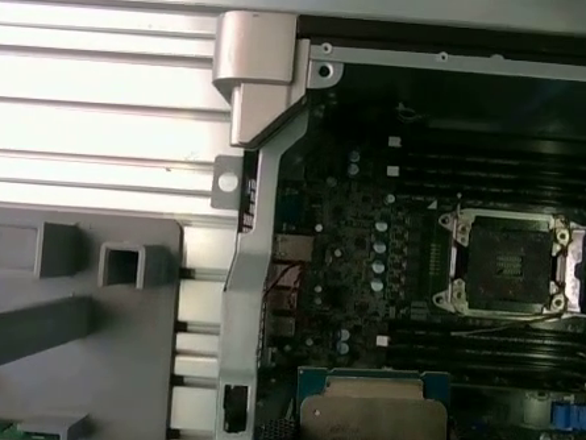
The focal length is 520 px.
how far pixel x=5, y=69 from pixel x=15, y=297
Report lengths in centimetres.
17.4 cm
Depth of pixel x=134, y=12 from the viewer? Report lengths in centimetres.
41.3 cm
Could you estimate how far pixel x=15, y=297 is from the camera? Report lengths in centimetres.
40.2 cm
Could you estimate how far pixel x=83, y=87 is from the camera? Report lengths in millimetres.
413 mm
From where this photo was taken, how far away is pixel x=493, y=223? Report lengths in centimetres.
35.6 cm
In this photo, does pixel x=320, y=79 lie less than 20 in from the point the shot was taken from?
Yes
